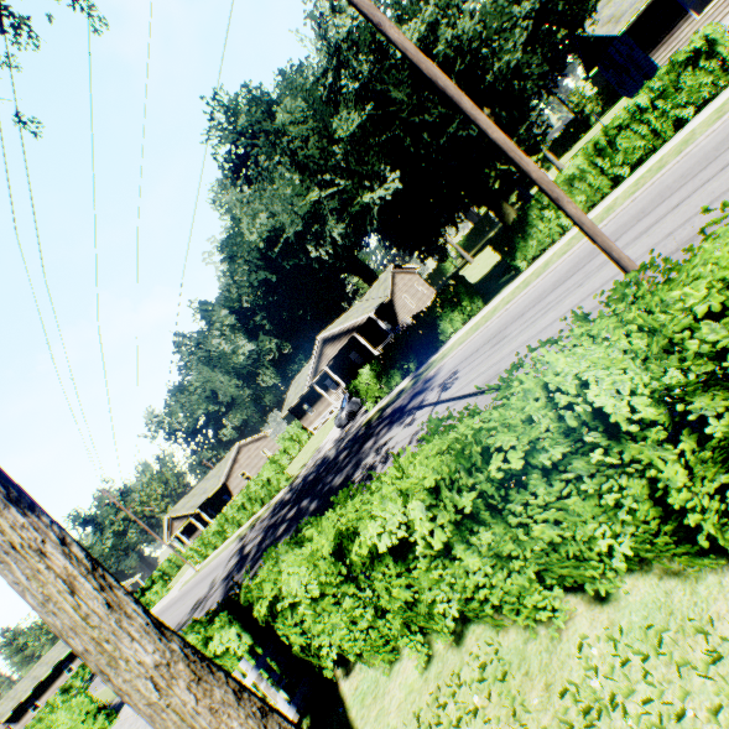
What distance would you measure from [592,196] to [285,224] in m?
39.2

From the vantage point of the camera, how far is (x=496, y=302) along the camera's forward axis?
18.1 meters

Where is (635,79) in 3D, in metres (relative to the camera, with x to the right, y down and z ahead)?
(16.95, -17.78, 25.11)

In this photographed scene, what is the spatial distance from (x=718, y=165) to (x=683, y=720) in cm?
1170

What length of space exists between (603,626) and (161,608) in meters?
49.3

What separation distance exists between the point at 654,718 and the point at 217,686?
12.4 feet

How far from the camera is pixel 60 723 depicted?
1643 cm

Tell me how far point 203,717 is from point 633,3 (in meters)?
31.4

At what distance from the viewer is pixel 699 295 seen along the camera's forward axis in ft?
8.03

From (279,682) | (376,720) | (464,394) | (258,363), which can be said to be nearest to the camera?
(376,720)

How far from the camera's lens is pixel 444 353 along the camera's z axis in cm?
1905

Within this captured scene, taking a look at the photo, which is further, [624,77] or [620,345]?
[624,77]

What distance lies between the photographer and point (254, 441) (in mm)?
56851

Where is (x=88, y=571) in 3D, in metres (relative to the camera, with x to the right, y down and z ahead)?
(-2.76, 2.07, 3.91)

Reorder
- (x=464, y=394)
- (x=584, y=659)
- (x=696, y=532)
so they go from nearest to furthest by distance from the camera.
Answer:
(x=696, y=532) → (x=584, y=659) → (x=464, y=394)

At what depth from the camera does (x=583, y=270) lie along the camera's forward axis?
11.8 meters

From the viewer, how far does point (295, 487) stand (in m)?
27.0

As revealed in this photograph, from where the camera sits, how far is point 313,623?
5.69 metres

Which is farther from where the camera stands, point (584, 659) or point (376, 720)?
point (376, 720)

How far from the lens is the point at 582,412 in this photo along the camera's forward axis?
2899 millimetres

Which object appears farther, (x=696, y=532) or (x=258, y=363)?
(x=258, y=363)

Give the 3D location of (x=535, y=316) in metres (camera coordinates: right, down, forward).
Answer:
(5.26, -1.48, 12.22)

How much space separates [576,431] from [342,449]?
20.4 meters
